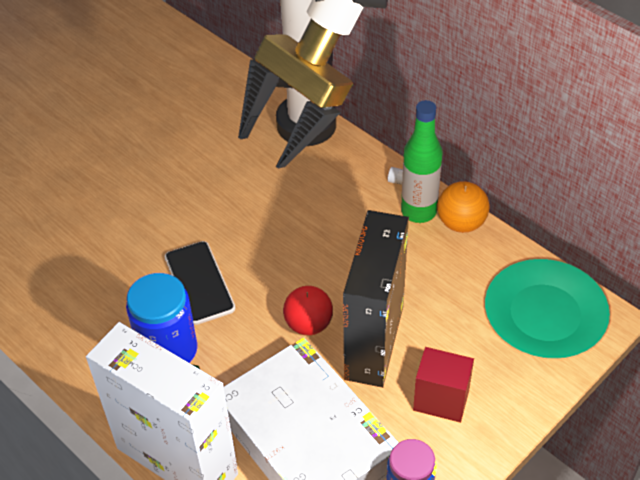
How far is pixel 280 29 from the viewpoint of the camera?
227.7cm

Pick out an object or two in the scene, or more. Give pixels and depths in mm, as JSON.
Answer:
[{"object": "phone", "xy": [201, 281], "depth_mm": 1691}, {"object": "block", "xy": [443, 384], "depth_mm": 1469}]

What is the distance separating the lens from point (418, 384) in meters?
1.49

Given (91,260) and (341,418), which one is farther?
(91,260)

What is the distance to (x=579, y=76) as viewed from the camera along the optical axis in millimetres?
1730

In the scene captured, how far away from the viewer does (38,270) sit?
1724 millimetres

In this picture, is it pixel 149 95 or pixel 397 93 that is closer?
pixel 149 95

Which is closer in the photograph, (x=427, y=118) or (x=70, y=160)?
(x=427, y=118)

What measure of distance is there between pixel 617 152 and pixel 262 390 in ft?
2.36

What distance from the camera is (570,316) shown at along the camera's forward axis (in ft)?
5.37

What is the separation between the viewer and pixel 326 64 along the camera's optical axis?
4.633 ft

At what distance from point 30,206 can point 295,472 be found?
0.70 metres

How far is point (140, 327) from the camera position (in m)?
1.51

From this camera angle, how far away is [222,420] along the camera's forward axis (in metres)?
1.36

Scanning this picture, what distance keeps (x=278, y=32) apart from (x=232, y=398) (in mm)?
1034

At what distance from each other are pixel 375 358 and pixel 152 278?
335mm

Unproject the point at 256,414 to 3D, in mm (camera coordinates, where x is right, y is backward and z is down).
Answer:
(-87, -1476, 238)

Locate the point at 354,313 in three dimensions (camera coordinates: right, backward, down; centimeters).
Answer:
(4.6, -144.4, 9.8)
